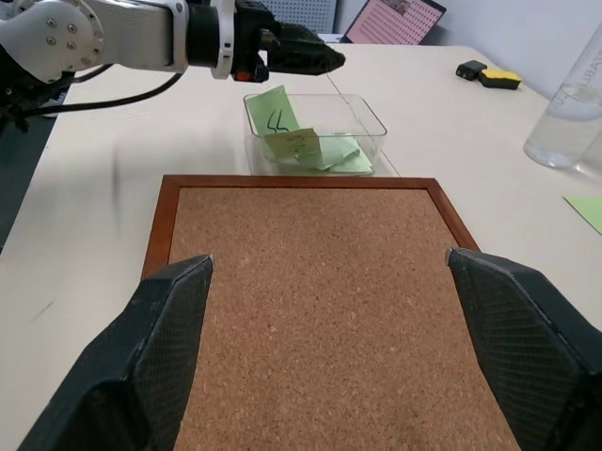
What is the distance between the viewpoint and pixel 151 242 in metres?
0.302

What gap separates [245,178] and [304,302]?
0.518 feet

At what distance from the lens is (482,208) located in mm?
402

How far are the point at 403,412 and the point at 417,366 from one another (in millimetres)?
34

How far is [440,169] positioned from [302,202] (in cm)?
19.7

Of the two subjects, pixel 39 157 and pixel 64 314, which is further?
pixel 39 157

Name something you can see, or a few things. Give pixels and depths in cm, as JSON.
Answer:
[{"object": "green note", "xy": [274, 111], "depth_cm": 40.5}]

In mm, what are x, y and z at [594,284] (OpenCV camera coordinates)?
(276, 54, 338)

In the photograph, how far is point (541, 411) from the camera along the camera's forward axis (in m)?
0.064

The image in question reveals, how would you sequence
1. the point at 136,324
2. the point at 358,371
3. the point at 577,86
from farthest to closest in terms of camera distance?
the point at 577,86, the point at 358,371, the point at 136,324

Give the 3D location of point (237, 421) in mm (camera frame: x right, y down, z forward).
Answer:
(-34, 112, 210)

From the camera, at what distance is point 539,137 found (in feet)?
1.608

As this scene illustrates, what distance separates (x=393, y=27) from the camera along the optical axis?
3.712 feet

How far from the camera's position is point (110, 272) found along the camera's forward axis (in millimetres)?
283

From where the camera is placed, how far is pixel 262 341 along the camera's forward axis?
9.75 inches

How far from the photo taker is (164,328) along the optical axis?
0.066 metres

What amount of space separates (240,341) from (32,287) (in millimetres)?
161
